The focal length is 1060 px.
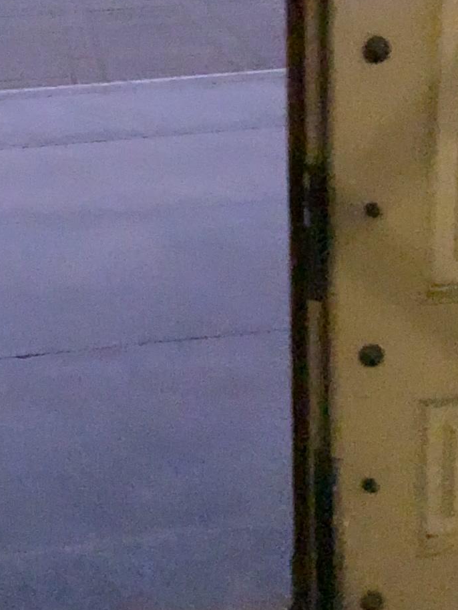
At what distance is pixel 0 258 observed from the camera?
424cm

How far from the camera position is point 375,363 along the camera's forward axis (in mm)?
1849

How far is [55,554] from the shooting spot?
8.00 ft

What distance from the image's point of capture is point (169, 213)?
462cm

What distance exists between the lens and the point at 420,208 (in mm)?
1756

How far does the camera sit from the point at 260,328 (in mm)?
3532

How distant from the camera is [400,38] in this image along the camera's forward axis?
164cm

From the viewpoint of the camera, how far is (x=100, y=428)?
9.76 ft

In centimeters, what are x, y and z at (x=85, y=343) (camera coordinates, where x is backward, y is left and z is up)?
(-350, 47, -13)

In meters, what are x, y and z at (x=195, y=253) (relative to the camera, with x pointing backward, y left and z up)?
(-4.18, 0.13, 0.20)

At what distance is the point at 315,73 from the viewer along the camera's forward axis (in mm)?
1649

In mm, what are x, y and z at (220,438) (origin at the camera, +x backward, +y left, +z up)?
(-2899, 25, -358)
